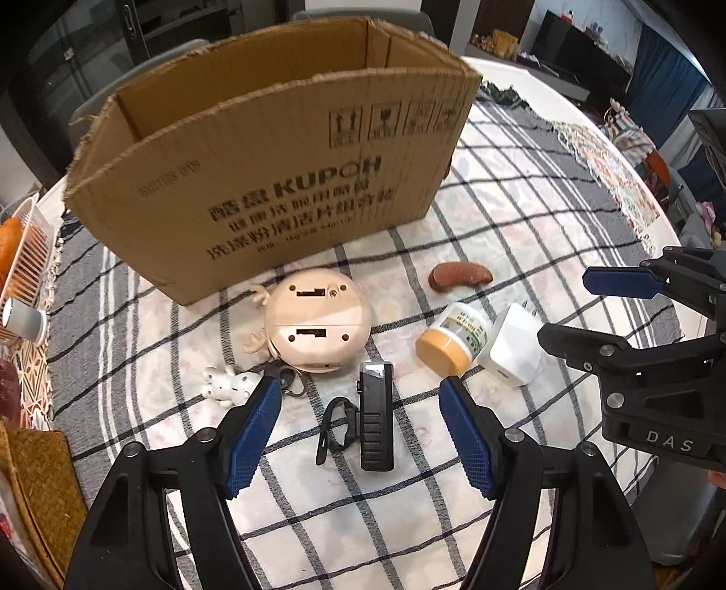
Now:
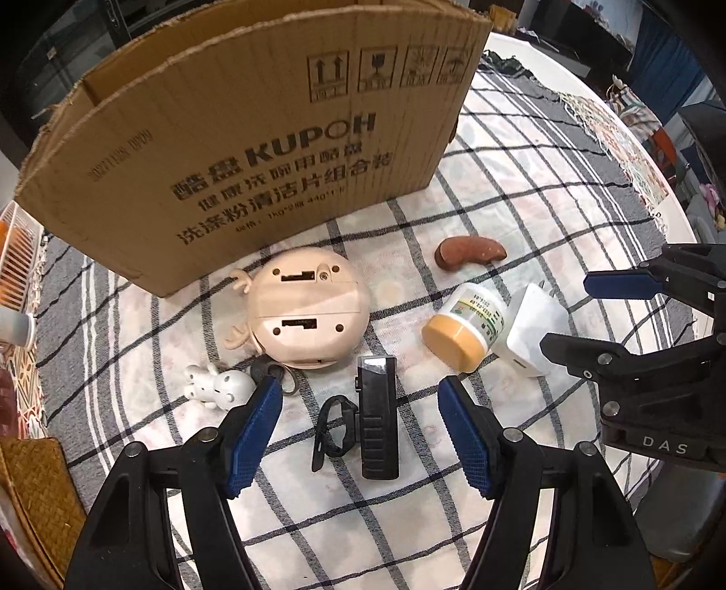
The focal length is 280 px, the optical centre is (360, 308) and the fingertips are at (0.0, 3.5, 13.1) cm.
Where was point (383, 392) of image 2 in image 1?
[382, 394]
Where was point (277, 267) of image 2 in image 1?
[293, 284]
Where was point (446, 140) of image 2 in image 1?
[441, 177]
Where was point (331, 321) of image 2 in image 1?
[338, 331]
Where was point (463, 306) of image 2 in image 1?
[451, 321]
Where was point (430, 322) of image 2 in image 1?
[423, 336]
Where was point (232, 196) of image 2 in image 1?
[258, 221]
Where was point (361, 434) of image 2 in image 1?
[361, 431]
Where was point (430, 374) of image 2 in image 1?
[422, 382]
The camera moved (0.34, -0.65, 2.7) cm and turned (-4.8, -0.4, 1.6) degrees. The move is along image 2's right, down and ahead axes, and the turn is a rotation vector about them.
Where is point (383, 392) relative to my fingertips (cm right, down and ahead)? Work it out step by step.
Match in image 1: (382, 394)
Lens distortion: small
With the camera's turn undone = (382, 394) rotated by (4.8, 0.4, -1.6) degrees = (385, 368)
Disparity in y = 368 - 392 = -24 px
Pixels from centre = 368 - 308 = 60 px
Depth = (focal length × move down - pixels from centre × move ahead) / disparity = (280 × (-0.65) - 60 × 2.7) / (-24) = (-182 - 162) / (-24) = -344 / (-24) = 14.3 cm
Right of the camera ≈ 1.3 cm
Down from the camera ≈ 4.4 cm
Offset = (right, down, depth) - fingertips = (1.3, 4.4, 14.3) - (0.0, 3.5, 13.1) = (1.3, 0.9, 1.2) cm
Would the fingertips close on that exact spot? maybe
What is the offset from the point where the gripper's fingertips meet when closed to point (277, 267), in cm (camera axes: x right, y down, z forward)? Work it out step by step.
Match in image 1: (293, 284)
Lens distortion: too large to triangulate
Estimated depth ≈ 15.0 cm
Right of the camera ≈ -4.6 cm
Down from the camera ≈ -2.3 cm
Offset = (right, down, depth) - fingertips = (-4.6, -2.3, 15.0) - (0.0, 3.5, 13.1) = (-4.6, -5.8, 1.9) cm
Would the fingertips close on that exact spot? no
